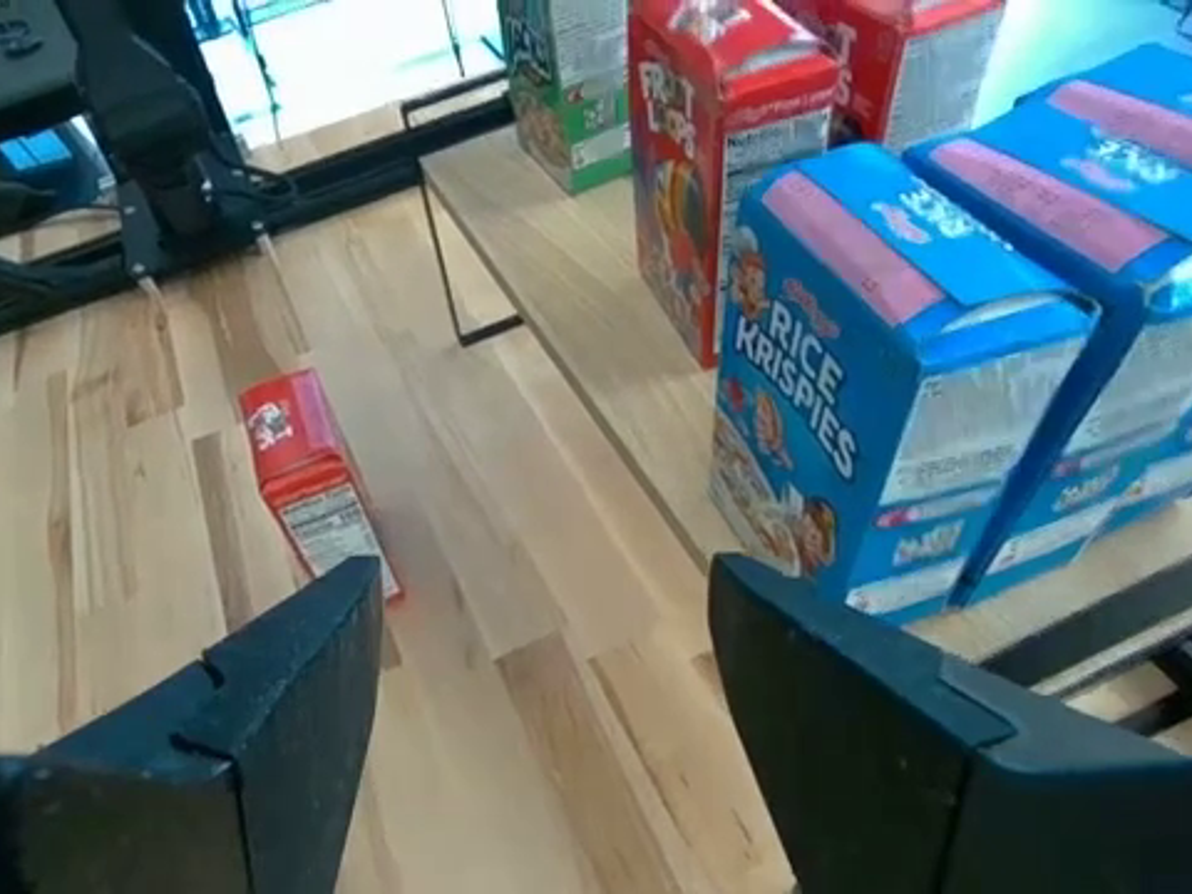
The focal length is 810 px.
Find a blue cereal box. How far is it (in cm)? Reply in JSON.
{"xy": [902, 334], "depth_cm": 15.7}
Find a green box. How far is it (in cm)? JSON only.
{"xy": [567, 75], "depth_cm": 37.9}
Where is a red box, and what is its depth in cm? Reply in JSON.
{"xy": [915, 45], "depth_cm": 24.9}
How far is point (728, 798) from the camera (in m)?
0.36
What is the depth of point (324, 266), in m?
0.69
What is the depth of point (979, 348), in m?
0.15
